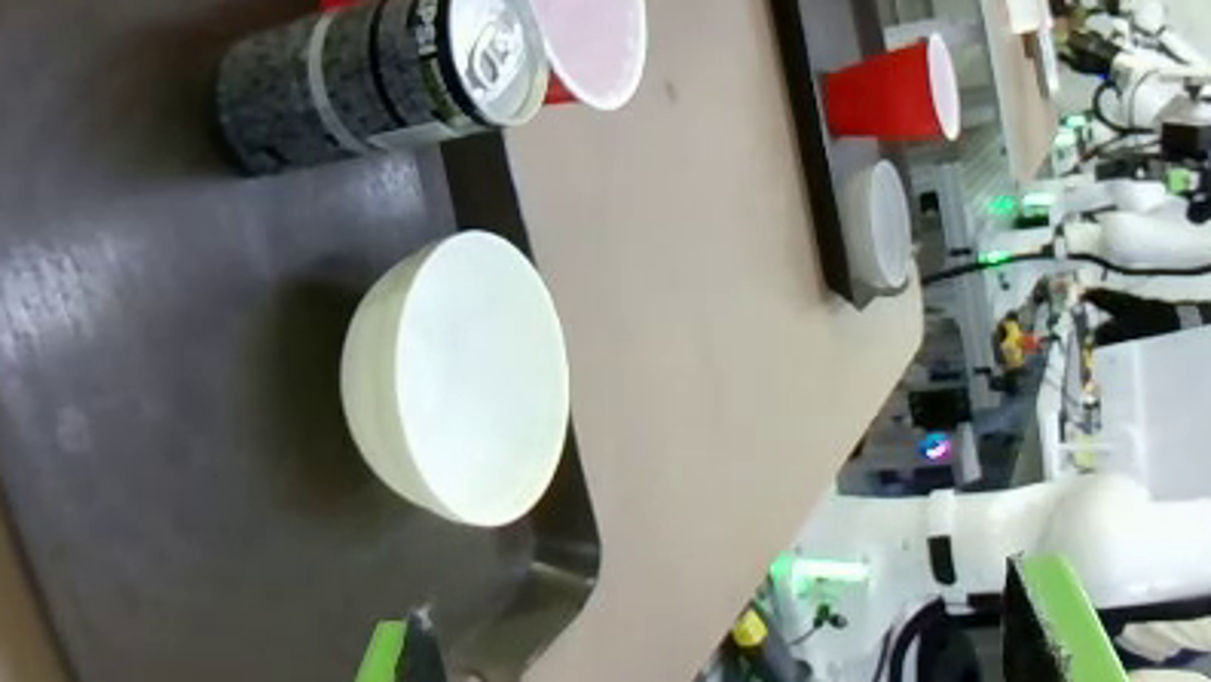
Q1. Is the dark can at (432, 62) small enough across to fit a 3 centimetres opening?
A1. No.

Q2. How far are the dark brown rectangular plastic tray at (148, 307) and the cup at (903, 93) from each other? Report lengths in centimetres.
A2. 72.5

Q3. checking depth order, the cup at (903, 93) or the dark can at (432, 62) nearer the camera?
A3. dark can

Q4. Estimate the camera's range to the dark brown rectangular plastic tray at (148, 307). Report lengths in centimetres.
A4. 35.3

